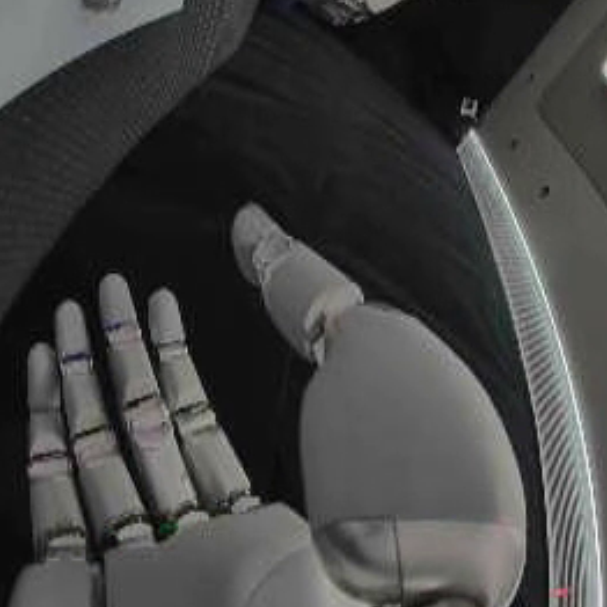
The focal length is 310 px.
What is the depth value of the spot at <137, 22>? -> 19.8 cm
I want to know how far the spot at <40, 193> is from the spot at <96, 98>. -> 7.8 cm
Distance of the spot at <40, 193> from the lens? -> 17.5 cm
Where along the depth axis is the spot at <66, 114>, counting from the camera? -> 16.8 cm
